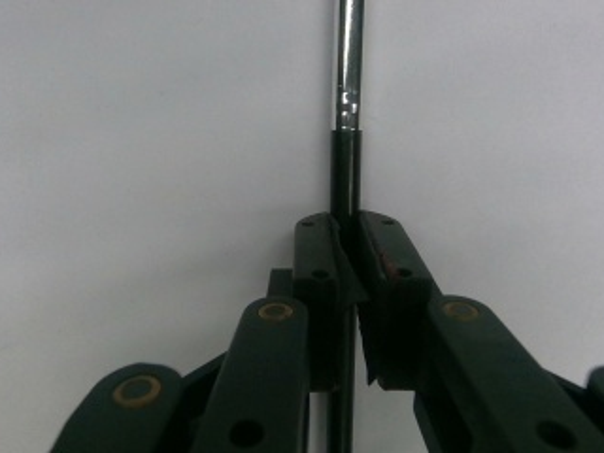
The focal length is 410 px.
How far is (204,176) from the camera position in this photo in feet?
0.342

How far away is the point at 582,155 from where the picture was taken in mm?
103

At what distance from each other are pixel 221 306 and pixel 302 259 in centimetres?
4.3

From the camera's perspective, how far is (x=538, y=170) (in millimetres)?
104

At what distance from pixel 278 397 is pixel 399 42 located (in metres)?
0.085

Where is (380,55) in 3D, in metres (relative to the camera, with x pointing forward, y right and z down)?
(0.099, 0.019, -0.041)

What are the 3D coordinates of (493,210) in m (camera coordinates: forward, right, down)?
(0.106, 0.050, -0.004)

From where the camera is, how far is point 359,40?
0.097 metres

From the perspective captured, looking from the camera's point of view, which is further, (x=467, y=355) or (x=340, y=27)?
(x=340, y=27)

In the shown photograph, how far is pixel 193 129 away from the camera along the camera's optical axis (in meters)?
0.102

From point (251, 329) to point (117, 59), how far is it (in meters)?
0.076

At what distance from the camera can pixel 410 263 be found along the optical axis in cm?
7.3

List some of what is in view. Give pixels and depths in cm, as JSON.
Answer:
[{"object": "thin black-and-silver pen", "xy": [344, 161], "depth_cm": 10.1}]

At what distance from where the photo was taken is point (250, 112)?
101mm

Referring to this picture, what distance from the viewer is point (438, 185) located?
4.12 inches

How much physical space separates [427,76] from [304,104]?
0.101ft

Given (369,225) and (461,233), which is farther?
(461,233)

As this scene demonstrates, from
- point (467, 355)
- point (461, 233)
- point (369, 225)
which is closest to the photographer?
point (467, 355)
